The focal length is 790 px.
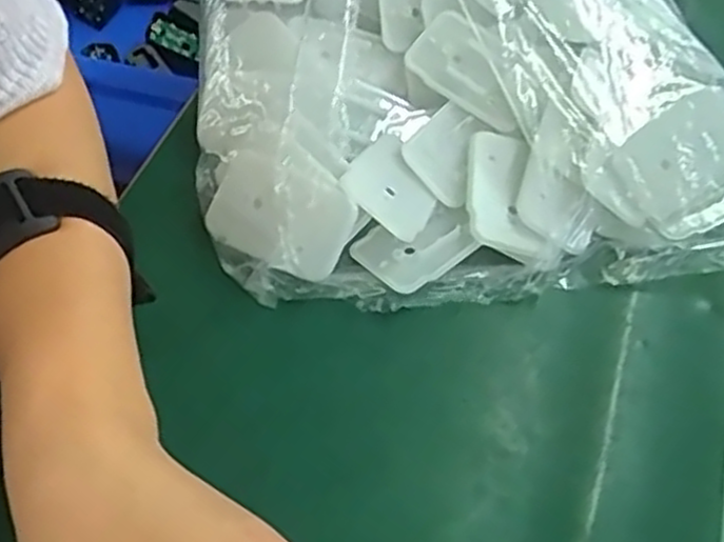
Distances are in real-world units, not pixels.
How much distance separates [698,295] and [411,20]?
201mm

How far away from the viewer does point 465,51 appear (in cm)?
40.3

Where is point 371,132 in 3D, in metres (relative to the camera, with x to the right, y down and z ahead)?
(0.005, -0.074, 0.413)

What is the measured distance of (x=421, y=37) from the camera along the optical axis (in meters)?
0.42

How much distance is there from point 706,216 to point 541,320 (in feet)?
0.31

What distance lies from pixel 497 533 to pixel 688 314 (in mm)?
141

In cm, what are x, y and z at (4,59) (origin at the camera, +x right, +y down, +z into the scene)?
(-13.3, -7.9, 27.8)

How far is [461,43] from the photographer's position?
404 millimetres

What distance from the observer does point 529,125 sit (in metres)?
0.38

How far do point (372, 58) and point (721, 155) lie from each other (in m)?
0.18

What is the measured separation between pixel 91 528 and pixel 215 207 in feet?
0.64

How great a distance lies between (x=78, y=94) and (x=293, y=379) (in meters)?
0.15

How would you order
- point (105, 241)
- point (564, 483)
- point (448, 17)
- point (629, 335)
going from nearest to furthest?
point (105, 241), point (564, 483), point (629, 335), point (448, 17)

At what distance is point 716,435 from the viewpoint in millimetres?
344

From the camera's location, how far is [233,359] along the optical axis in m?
0.35

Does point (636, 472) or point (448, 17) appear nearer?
point (636, 472)

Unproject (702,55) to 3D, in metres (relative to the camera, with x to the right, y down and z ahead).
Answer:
(0.165, -0.106, 0.394)

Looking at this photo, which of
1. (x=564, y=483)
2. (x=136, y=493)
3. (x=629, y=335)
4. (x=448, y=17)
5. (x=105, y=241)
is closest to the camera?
(x=136, y=493)

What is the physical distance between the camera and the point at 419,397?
13.57 inches

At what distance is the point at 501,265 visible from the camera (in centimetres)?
37.7

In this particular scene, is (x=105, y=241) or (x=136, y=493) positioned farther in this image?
(x=105, y=241)

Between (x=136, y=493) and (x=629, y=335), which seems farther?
(x=629, y=335)

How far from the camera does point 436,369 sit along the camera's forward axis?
34.9 centimetres
